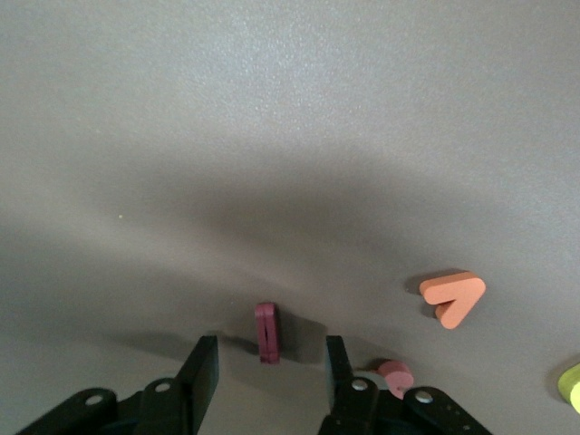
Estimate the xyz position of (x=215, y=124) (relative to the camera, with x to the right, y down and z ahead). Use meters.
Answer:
(-0.030, -0.038, 0.138)

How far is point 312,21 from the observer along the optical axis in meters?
0.13

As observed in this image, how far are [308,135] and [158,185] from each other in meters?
0.07

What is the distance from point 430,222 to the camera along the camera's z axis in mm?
147

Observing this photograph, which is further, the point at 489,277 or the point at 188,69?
the point at 489,277

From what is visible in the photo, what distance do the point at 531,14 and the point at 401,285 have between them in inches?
4.49

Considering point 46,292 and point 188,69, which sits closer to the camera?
point 188,69

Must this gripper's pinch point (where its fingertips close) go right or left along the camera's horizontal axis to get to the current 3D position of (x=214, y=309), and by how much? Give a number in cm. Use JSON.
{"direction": "left", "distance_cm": 2.5}

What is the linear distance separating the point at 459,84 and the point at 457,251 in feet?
0.22

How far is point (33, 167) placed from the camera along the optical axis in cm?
14.2

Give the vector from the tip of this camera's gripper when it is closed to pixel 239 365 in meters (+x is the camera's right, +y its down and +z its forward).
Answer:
(-0.015, 0.006, 0.000)

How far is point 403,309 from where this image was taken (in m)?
0.16

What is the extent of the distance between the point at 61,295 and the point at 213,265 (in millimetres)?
71

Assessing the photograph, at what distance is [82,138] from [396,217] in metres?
0.13

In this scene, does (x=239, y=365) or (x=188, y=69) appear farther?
(x=239, y=365)

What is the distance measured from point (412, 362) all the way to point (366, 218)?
0.243 ft

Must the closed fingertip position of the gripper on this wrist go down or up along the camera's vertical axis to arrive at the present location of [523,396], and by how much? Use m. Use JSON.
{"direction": "down", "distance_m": 0.022}

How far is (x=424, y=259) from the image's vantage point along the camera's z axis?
15.1 cm

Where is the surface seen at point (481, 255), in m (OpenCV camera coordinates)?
(0.081, 0.015, 0.150)

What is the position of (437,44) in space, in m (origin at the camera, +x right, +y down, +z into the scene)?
(0.054, -0.066, 0.130)

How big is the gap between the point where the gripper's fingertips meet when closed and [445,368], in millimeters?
83

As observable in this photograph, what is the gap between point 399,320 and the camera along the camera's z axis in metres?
0.16

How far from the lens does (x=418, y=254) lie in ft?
0.49

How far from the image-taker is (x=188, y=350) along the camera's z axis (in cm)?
16.3

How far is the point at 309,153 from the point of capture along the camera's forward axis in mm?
140
